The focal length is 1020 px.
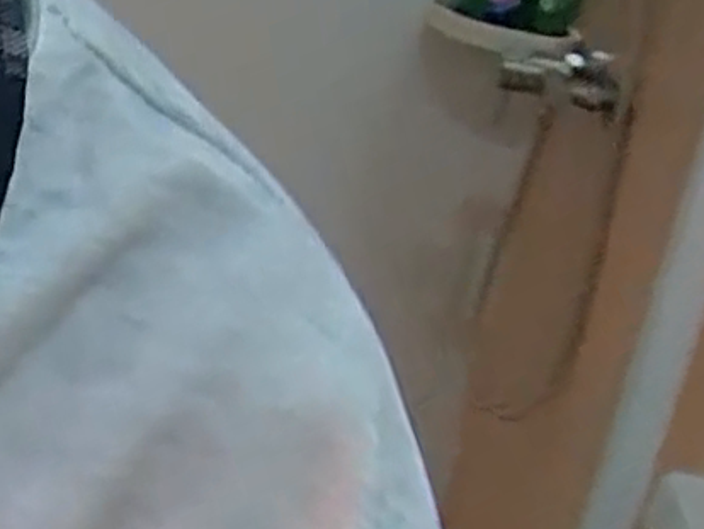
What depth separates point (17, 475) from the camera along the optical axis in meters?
0.179

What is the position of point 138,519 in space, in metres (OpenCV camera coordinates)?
(-0.039, 0.046, 0.186)

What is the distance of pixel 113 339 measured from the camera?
186 millimetres

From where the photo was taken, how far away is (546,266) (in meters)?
1.214

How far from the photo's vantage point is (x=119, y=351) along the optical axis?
18.5 cm

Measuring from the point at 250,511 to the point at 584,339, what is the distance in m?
0.991

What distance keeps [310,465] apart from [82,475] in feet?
0.139

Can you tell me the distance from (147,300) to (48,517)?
4.2 cm

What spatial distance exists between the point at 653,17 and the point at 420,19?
1.951ft

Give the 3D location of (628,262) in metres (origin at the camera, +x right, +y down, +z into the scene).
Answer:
(0.272, -0.002, 1.027)

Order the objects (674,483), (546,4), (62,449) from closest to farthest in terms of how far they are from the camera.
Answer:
1. (62,449)
2. (674,483)
3. (546,4)

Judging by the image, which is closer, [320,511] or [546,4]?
[320,511]

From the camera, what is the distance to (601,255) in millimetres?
1103

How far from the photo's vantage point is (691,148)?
90.7 cm

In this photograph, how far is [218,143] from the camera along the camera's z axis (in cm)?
20.2

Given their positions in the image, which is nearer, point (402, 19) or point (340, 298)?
point (340, 298)

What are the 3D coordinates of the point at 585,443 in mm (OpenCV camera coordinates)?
(256, 196, 1152)

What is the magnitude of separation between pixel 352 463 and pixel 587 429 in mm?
999

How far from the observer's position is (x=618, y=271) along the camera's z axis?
3.475ft

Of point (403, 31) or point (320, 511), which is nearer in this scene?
point (320, 511)

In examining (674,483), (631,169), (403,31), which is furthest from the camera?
(403,31)

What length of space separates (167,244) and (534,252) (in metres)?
1.072

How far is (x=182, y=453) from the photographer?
18.6 centimetres
